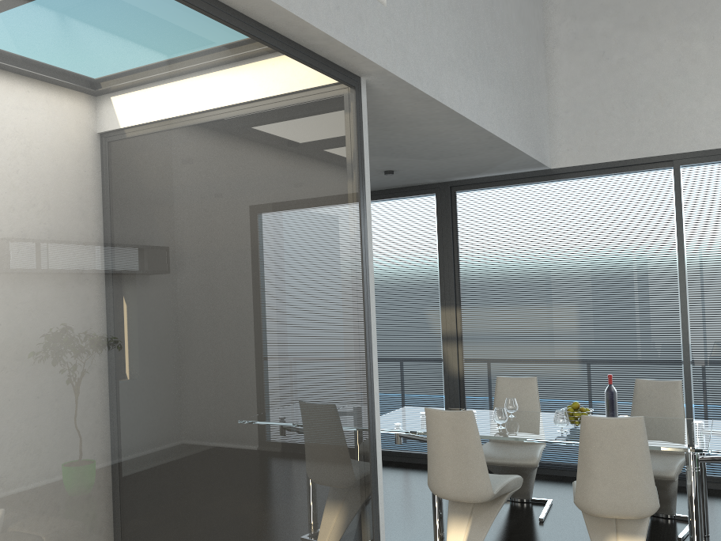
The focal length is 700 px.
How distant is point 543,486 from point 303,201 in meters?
4.04

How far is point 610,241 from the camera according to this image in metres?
6.03

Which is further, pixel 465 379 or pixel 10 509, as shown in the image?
pixel 465 379

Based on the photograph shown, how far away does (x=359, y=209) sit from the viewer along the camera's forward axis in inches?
130

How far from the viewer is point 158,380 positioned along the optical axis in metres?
2.09

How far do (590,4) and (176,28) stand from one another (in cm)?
488

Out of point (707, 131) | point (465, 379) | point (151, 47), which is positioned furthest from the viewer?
point (465, 379)

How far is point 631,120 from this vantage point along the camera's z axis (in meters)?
5.94

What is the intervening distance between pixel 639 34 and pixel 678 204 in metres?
1.46

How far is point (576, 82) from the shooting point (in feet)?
20.2

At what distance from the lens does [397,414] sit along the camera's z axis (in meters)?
5.32

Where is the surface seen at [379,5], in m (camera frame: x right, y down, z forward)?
(0.09, -1.22, 3.25)

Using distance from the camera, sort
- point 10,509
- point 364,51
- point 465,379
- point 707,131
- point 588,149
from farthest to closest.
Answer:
1. point 465,379
2. point 588,149
3. point 707,131
4. point 364,51
5. point 10,509

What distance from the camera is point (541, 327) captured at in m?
6.30

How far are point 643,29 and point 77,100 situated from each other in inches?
209

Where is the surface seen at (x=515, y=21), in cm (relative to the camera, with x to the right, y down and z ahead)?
(119, -190, 541)

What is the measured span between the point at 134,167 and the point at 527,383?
4146mm

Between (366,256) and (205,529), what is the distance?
1.51 m

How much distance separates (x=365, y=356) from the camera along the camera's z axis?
129 inches

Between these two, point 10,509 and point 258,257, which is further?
point 258,257

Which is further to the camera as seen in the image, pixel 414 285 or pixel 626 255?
pixel 414 285

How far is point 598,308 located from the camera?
604 cm

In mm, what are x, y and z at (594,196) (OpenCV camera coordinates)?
(2019, -636, 6096)
